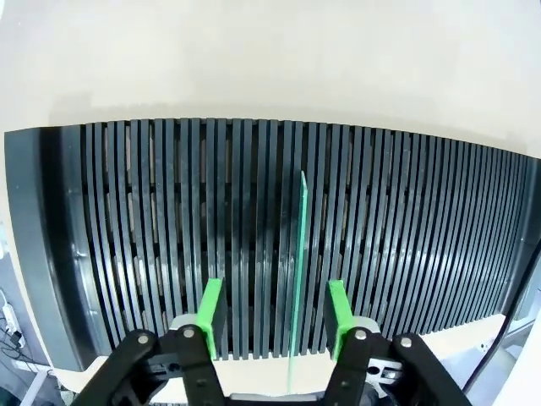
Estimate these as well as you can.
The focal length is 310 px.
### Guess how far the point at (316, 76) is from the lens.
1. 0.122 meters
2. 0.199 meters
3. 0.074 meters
2

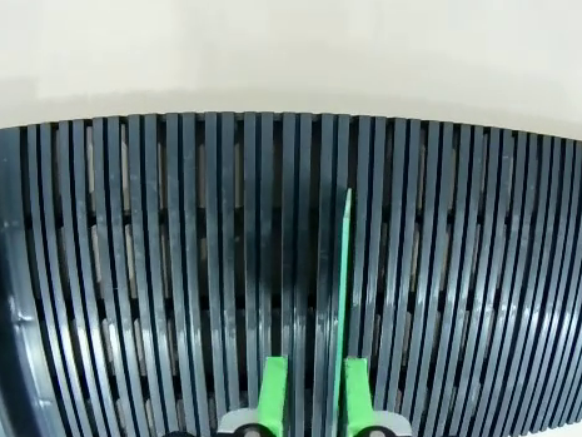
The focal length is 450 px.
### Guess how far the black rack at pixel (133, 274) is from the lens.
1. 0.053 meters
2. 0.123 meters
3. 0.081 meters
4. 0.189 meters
4

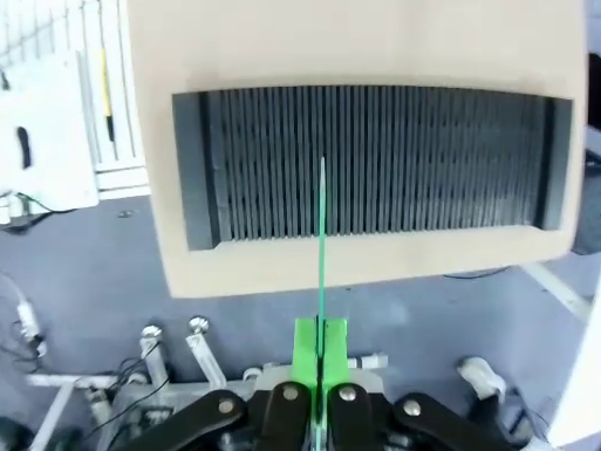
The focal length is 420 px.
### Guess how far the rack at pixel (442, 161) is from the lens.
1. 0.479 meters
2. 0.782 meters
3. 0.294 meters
1

